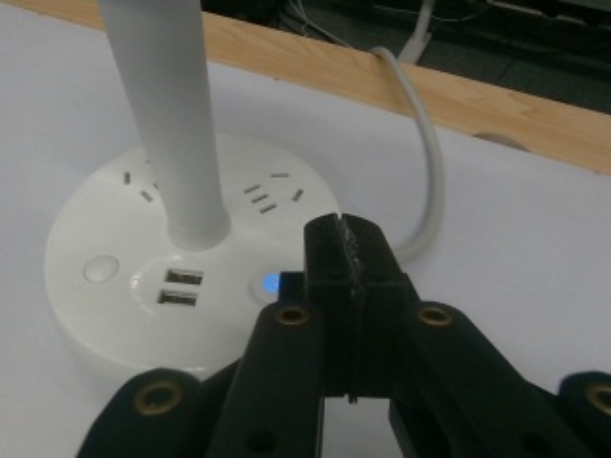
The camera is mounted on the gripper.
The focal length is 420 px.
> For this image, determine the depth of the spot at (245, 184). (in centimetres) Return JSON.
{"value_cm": 17.7}
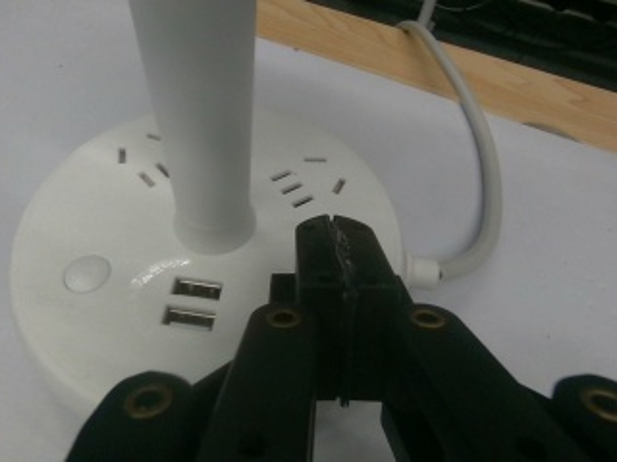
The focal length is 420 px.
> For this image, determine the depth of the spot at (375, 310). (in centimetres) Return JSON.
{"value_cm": 7.7}
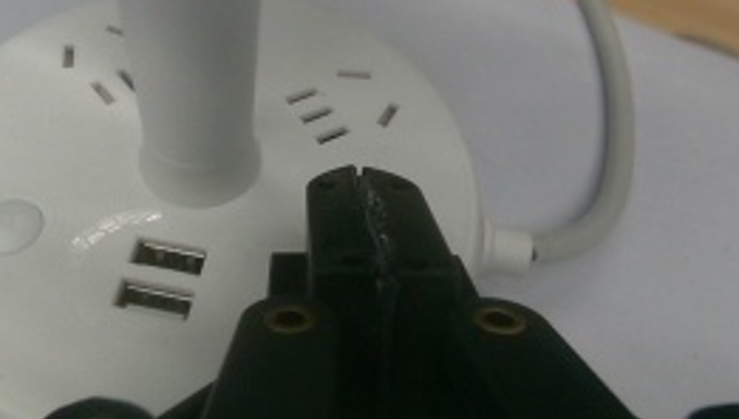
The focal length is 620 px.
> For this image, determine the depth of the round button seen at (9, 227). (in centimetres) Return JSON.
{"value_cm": 10.7}
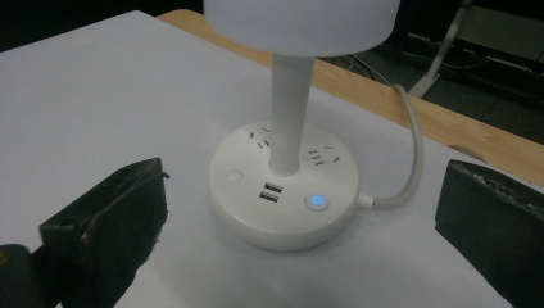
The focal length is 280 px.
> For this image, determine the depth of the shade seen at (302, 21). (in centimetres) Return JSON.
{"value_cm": 10.1}
